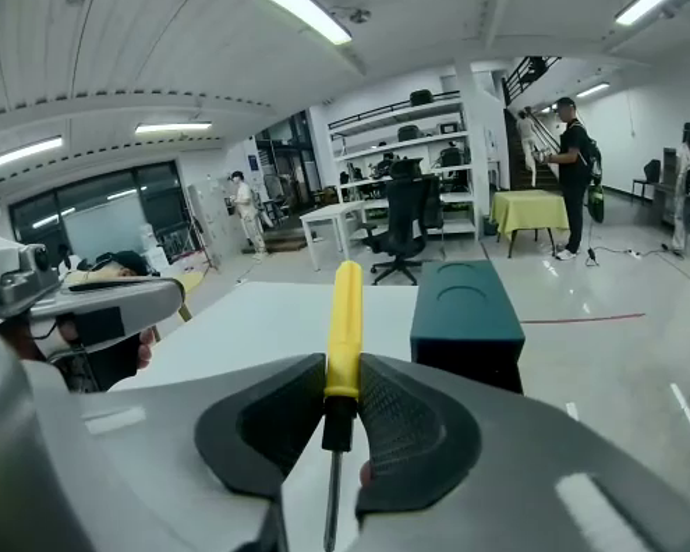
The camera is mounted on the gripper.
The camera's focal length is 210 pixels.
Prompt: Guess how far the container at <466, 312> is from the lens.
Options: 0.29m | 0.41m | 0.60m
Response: 0.29m

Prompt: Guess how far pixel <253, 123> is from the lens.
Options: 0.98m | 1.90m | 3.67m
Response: 3.67m

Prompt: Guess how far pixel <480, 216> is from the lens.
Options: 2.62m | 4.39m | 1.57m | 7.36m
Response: 2.62m

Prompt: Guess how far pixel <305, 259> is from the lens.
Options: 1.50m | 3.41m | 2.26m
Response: 3.41m

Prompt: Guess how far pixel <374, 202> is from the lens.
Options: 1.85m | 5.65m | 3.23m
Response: 3.23m

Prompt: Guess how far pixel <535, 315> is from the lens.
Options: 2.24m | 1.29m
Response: 1.29m

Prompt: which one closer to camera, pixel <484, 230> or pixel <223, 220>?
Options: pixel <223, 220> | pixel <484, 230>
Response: pixel <484, 230>

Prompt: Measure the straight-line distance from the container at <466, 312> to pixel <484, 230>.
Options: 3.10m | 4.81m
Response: 3.10m

